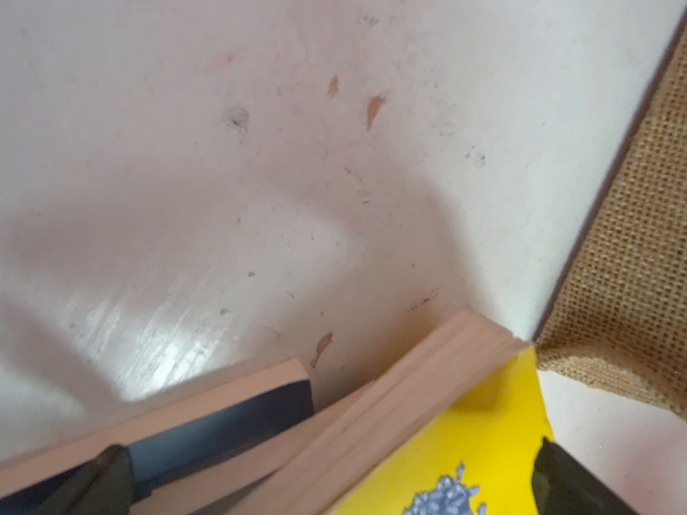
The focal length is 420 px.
From where the fingers are now, what move reaches the yellow cover at x=419, y=508? Give all three directions.
0.022m right, 0.012m down and 0.001m back
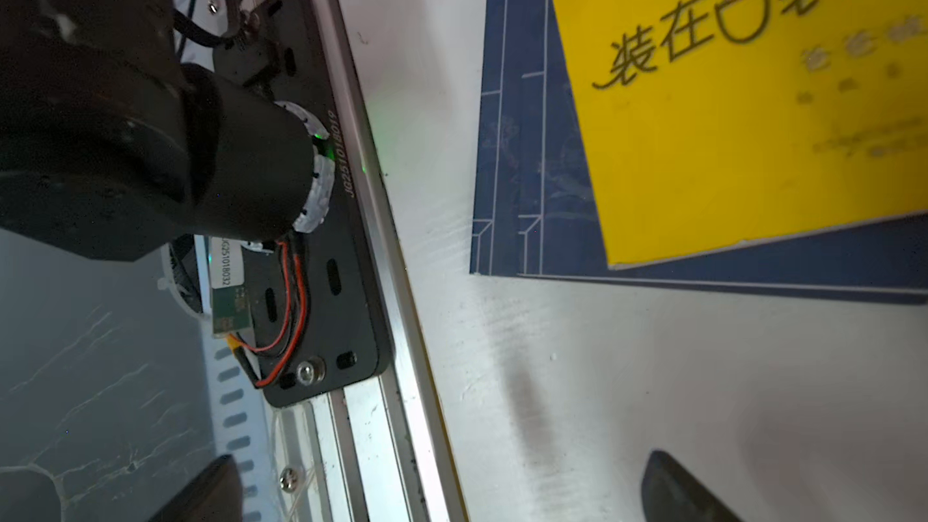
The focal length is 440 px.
From where the fingers are now, what move reaches the bright yellow book at x=824, y=6? Give all three directions.
0.097m right, 0.086m up and 0.062m forward
